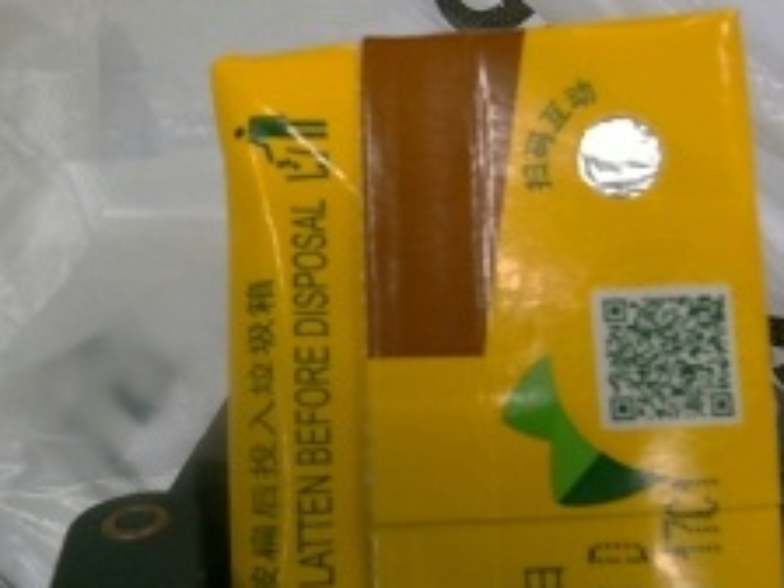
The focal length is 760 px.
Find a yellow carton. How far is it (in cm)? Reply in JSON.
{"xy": [505, 533], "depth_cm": 5.3}
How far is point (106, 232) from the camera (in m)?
0.14
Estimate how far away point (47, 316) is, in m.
0.14
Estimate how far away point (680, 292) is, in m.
0.05
